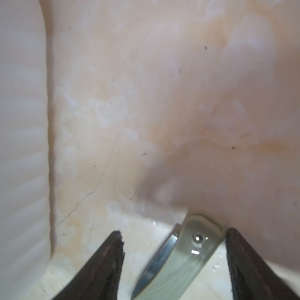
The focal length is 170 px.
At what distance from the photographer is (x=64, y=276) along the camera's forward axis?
157 mm

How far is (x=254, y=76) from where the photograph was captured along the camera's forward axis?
76 millimetres

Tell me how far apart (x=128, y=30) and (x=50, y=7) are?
5.6 cm

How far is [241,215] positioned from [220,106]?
56mm

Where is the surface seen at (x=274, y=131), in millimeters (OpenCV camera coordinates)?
(60, -8, 76)

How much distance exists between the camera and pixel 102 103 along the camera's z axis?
111mm

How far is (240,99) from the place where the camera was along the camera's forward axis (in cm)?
8.0

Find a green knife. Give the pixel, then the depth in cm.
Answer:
(201,242), 9.4 cm

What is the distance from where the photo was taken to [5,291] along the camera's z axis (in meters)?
0.114

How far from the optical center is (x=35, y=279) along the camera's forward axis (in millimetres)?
139

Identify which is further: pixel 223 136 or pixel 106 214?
pixel 106 214

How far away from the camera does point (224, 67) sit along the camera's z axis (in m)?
0.080

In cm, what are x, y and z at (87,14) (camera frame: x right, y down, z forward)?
(-3.6, -7.3, 10.4)

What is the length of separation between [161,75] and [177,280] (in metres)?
0.114

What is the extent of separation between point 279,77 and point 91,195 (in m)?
0.130

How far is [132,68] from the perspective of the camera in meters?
0.099

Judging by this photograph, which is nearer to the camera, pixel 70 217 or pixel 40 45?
pixel 40 45

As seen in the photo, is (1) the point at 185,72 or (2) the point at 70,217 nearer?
(1) the point at 185,72
